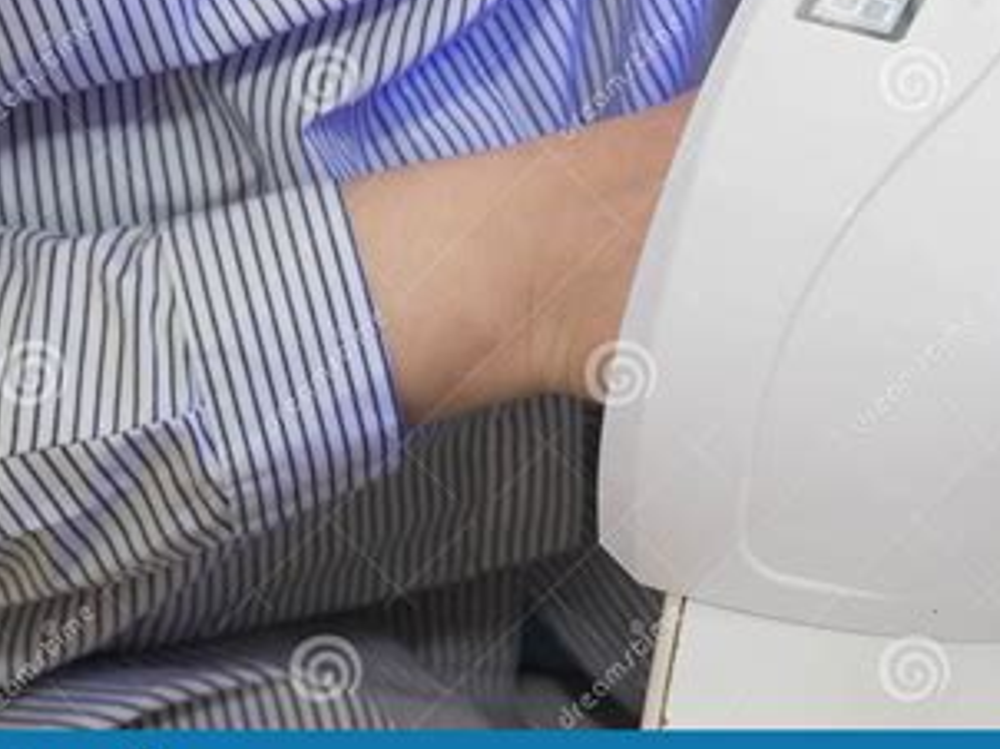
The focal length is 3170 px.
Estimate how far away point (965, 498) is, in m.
0.763
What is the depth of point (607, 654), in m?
0.982
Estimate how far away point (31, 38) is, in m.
0.853
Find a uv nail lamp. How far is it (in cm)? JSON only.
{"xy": [998, 260], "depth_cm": 74.9}
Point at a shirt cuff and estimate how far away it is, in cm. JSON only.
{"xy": [286, 352], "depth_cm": 83.4}
